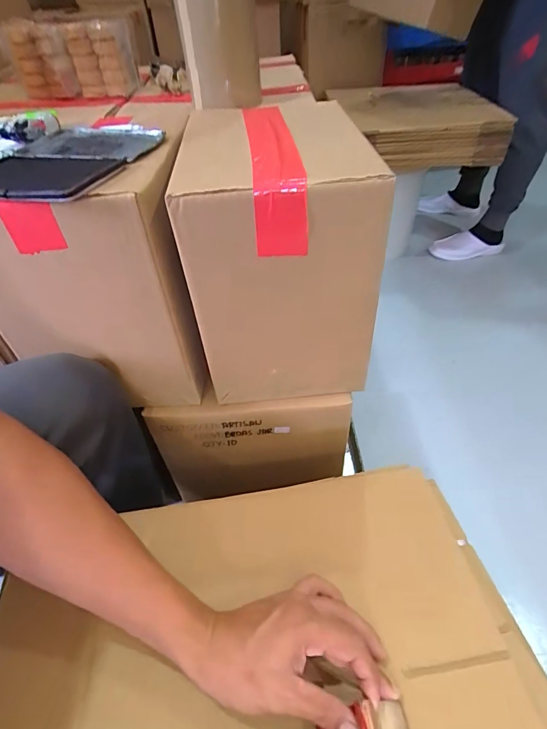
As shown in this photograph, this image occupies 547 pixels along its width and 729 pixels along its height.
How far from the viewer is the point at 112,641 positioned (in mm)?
365

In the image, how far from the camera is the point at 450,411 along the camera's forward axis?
1.082 metres

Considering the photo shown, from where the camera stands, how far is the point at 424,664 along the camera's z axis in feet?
1.136

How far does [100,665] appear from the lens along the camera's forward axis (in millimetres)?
353

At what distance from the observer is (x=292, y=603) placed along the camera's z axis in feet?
1.078

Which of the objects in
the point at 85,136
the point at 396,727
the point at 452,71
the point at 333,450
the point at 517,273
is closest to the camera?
the point at 396,727

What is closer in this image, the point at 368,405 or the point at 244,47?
the point at 244,47

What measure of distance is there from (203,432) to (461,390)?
82.9cm

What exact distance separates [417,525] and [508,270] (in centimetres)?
118.7

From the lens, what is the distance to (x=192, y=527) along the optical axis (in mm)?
444

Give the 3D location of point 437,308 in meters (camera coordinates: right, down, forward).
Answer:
(0.519, -0.178, 1.240)

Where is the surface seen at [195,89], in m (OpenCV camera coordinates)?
(-0.102, -0.359, 0.512)

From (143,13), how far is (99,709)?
6.323ft

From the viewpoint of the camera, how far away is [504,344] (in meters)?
1.130

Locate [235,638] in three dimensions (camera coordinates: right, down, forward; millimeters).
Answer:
(-30, 217, 310)

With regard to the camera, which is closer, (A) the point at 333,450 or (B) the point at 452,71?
(A) the point at 333,450

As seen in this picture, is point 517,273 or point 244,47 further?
point 517,273

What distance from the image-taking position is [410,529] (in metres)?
0.435

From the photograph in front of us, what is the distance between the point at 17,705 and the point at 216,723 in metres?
0.175

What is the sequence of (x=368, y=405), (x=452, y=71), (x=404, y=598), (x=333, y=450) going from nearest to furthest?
(x=404, y=598) < (x=333, y=450) < (x=368, y=405) < (x=452, y=71)

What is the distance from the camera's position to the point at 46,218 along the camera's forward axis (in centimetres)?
34.0

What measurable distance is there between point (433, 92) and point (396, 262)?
54.4 centimetres

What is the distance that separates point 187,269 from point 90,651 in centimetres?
36.7
